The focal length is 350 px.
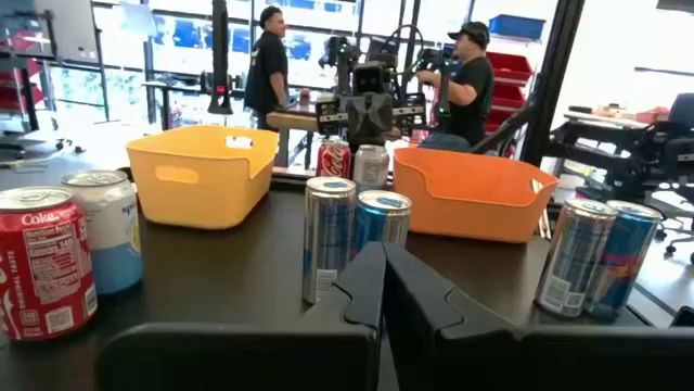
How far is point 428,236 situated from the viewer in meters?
0.586

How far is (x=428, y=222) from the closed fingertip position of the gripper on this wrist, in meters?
0.479

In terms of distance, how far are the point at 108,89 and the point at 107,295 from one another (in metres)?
4.063

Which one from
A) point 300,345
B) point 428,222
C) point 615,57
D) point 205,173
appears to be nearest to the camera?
point 300,345

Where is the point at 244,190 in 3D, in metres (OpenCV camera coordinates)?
(-0.162, -0.013, 0.538)

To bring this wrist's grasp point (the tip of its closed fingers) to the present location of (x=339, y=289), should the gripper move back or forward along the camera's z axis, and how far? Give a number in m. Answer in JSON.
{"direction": "back", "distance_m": 0.036}

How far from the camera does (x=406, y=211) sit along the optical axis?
12.95 inches

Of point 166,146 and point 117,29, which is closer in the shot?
point 166,146

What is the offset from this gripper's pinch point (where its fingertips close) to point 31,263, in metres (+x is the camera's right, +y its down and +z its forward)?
(-0.265, 0.033, 0.169)

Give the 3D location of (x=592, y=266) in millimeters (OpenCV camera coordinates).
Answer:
(272, 76, 391)

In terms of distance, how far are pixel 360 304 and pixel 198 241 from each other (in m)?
0.476

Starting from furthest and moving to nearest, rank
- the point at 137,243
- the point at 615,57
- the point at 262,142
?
the point at 615,57 → the point at 262,142 → the point at 137,243

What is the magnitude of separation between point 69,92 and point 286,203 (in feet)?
13.314

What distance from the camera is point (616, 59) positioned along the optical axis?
3079 millimetres

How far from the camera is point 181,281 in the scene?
0.394 meters

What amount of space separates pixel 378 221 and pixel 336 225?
0.056 metres

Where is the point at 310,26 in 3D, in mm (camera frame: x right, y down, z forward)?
(-385, -1666, 3386)

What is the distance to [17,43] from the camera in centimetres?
292.3

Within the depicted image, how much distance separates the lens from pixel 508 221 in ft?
1.815

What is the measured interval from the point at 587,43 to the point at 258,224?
3625 millimetres

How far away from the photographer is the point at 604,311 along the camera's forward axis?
0.398 meters

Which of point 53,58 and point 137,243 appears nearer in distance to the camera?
point 137,243

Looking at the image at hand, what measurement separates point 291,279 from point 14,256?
246mm

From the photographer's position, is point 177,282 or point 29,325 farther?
point 177,282

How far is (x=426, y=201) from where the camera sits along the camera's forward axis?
22.20 inches

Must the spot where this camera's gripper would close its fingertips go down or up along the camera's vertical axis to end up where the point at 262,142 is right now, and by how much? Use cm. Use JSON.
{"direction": "up", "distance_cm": 13.3}

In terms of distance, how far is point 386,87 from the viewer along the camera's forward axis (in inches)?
21.87
